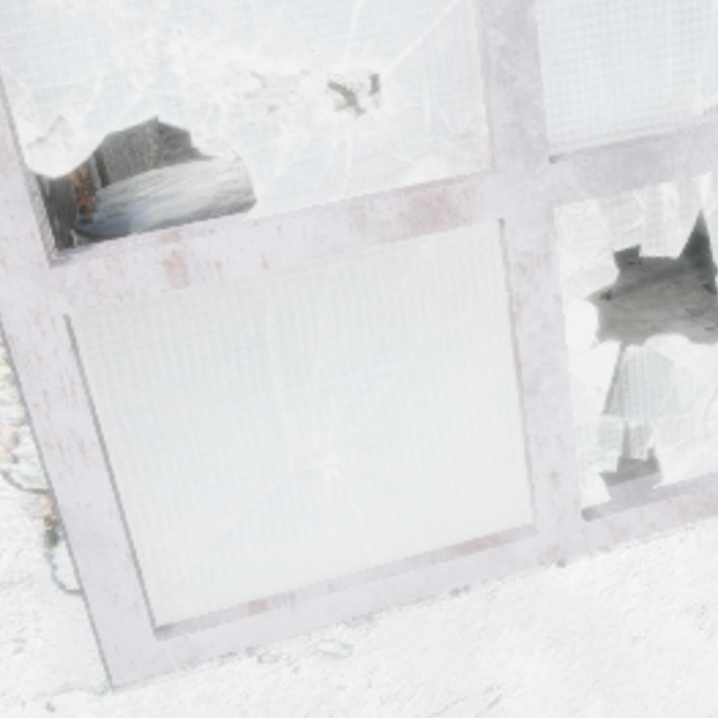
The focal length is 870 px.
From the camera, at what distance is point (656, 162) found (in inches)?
92.9

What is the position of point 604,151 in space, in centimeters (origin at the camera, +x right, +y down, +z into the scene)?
(68, -57, 232)

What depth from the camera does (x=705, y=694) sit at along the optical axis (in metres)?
3.31

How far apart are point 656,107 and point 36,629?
8491 millimetres

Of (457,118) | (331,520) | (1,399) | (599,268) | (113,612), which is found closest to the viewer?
(1,399)

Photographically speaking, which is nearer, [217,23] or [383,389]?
[383,389]

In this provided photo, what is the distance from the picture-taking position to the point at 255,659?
112 inches

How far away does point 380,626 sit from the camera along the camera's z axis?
2.89 meters

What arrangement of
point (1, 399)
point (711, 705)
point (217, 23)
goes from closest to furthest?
point (1, 399) → point (711, 705) → point (217, 23)

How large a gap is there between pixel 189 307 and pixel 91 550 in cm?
541

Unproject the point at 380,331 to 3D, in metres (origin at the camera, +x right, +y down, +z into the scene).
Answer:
(0.26, -0.37, 9.87)

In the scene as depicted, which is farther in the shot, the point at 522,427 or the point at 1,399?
the point at 522,427

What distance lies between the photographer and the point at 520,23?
2102 millimetres

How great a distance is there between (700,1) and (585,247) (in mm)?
3008

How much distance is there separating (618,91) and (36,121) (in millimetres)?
6172

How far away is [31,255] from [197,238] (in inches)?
15.9

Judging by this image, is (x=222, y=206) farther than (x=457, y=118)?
No

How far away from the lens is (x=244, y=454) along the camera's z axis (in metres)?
3.79

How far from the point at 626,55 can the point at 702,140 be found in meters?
7.25

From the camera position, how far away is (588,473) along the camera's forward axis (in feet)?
24.0

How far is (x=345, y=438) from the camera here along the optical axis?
8.29 meters

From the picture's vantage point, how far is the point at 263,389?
8537 mm

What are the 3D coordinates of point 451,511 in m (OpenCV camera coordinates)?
(0.74, 1.10, 7.23)
